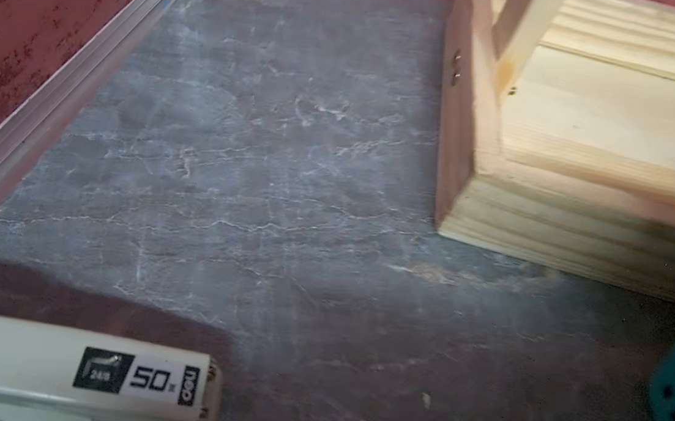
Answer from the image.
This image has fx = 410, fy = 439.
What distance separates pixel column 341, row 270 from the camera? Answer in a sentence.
Relative to the camera, pixel column 341, row 270 sits at a depth of 222 millimeters.

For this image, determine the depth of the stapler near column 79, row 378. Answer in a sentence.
From the lens, the stapler near column 79, row 378 is about 129 millimeters away.

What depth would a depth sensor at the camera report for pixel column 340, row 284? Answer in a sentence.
From where the picture was taken, pixel column 340, row 284 is about 217 millimeters away.

